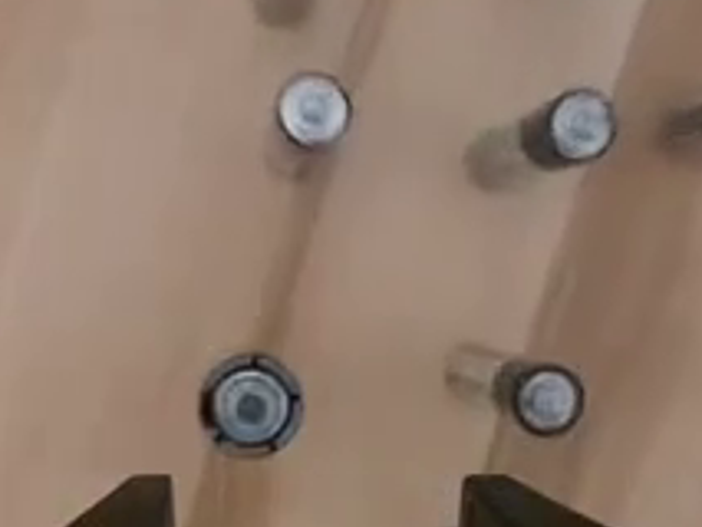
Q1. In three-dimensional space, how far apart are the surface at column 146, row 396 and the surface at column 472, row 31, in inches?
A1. 3.4 inches

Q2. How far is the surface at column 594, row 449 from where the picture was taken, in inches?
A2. 7.7 inches

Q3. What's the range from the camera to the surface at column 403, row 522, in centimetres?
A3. 19.2 centimetres

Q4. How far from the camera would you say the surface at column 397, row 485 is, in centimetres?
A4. 19.2 centimetres

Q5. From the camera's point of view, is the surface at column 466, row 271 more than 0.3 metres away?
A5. No

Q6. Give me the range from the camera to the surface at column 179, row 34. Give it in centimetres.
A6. 18.6 centimetres

